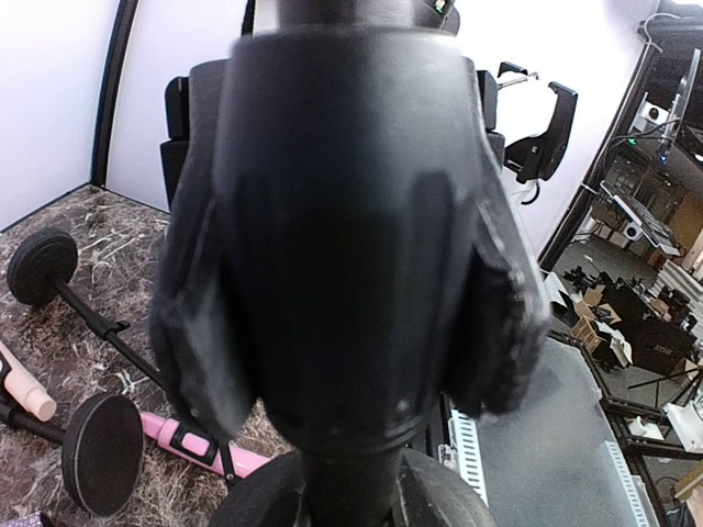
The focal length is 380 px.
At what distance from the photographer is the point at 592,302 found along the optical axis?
3104 mm

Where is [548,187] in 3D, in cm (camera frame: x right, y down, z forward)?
(41.5, -15.7, 67.1)

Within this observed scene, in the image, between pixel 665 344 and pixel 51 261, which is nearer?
pixel 51 261

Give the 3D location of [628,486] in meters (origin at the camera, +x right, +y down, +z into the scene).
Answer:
(0.518, 0.401, 0.459)

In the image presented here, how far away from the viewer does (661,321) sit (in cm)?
248.3

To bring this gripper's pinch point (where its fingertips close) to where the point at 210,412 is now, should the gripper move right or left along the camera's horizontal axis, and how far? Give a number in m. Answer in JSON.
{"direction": "left", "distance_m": 0.020}

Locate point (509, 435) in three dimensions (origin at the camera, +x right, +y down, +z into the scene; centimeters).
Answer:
(25.9, 26.4, 50.6)

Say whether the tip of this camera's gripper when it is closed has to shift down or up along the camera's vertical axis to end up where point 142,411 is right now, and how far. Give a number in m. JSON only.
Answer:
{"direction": "down", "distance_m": 0.105}

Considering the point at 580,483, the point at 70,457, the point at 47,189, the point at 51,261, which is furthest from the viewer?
the point at 47,189

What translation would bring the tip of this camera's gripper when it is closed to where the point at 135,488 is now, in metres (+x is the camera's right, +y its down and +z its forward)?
(-0.199, 0.158, 0.185)

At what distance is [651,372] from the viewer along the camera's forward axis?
268.5 cm

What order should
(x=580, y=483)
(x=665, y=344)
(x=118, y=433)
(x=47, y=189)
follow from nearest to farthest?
(x=118, y=433)
(x=580, y=483)
(x=47, y=189)
(x=665, y=344)

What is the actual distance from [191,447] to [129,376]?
13.4 cm

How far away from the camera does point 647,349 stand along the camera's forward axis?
2.619 metres

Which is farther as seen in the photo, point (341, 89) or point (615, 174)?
point (615, 174)

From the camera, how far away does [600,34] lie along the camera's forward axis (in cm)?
50.6

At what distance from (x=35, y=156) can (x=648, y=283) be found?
190.42 inches

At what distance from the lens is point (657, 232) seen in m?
0.543

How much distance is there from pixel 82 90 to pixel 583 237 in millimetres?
1067

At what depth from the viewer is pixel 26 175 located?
509 millimetres

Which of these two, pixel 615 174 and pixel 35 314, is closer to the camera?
pixel 35 314

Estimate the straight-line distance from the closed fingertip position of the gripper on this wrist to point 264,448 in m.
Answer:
0.329

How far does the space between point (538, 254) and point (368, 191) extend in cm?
82.3

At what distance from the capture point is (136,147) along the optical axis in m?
0.726

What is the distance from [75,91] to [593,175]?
1047 mm

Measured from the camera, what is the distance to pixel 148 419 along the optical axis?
0.318 metres

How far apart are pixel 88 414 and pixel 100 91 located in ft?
2.343
